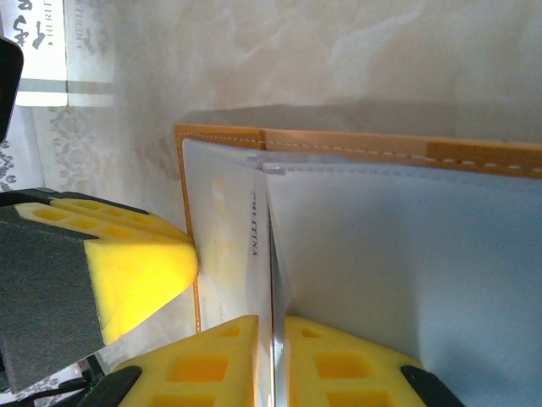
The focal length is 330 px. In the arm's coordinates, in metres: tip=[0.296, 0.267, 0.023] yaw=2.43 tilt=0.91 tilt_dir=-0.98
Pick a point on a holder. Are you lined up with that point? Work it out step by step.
Holder: at (339, 143)
Going straight down, the gripper lands at: (277, 331)
Offset right in the picture ≈ 0.011 m
Offset up in the picture ≈ 0.053 m
Picture right, in the arm's axes = (cos(yaw), sin(yaw)) = (cos(2.43), sin(2.43)) = (-0.757, 0.653)
Picture up, in the arm's axes = (-sin(yaw), cos(yaw)) = (-0.653, -0.757)
Move = offset right × picture right + offset up × picture up = 0.011 × (-0.757, 0.653) + 0.053 × (-0.653, -0.757) = (-0.043, -0.033) m
Target = tip + move = (0.296, 0.267) + (-0.043, -0.033) = (0.253, 0.234) m
Length of the move = √((-0.043)² + (-0.033)²) = 0.054 m
Lined up (within 0.02 m)? 0.054 ≥ 0.02, so no
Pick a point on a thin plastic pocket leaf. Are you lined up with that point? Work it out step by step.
Thin plastic pocket leaf: at (398, 254)
Going straight down, the gripper lands at: (277, 331)
Offset right in the picture ≈ 0.031 m
Offset up in the picture ≈ 0.032 m
Picture right, in the arm's axes = (cos(yaw), sin(yaw)) = (cos(2.43), sin(2.43)) = (-0.757, 0.653)
Picture up, in the arm's axes = (-sin(yaw), cos(yaw)) = (-0.653, -0.757)
Move = offset right × picture right + offset up × picture up = 0.031 × (-0.757, 0.653) + 0.032 × (-0.653, -0.757) = (-0.044, -0.004) m
Target = tip + move = (0.296, 0.267) + (-0.044, -0.004) = (0.252, 0.263) m
Length of the move = √((-0.044)² + (-0.004)²) = 0.044 m
Lined up (within 0.02 m)? 0.044 ≥ 0.02, so no
